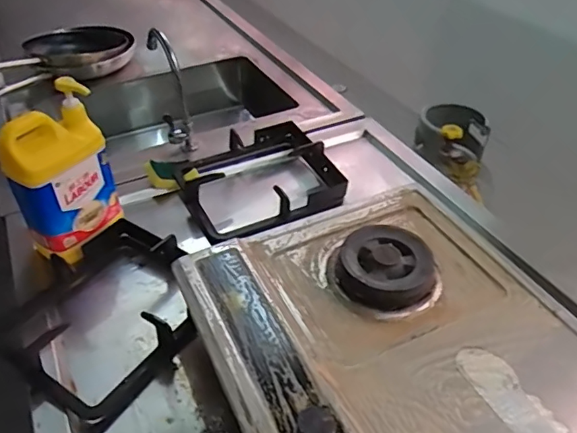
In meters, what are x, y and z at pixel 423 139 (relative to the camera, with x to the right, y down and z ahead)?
(0.386, -0.222, 1.510)

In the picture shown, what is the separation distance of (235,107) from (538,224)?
3.508 ft

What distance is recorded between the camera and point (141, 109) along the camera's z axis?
4.825ft

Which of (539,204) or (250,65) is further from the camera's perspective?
(539,204)

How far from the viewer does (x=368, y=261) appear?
715mm

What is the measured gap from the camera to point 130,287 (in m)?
0.88

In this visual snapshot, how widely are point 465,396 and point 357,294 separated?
6.93 inches

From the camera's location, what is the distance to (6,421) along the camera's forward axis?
1522 millimetres

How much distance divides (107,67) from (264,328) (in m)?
0.98

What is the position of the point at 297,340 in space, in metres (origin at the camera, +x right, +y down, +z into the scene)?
(0.010, 0.151, 0.628)

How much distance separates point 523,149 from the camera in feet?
5.51

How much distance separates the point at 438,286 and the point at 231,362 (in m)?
0.29

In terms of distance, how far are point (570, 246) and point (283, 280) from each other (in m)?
1.37

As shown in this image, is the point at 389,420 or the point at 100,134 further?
the point at 100,134

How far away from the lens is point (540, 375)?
23.98 inches

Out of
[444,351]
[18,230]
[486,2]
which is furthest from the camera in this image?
[486,2]

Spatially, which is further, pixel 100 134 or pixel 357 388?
pixel 100 134

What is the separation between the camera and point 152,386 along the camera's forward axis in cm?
69.3

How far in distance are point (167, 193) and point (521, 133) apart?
119.0cm

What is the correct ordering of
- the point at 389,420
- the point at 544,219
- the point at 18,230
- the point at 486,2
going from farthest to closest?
the point at 544,219, the point at 486,2, the point at 18,230, the point at 389,420

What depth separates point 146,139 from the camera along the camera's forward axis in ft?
4.55

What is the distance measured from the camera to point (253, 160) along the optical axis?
3.523 ft

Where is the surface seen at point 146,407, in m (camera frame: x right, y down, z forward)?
(-0.188, 0.252, 0.669)
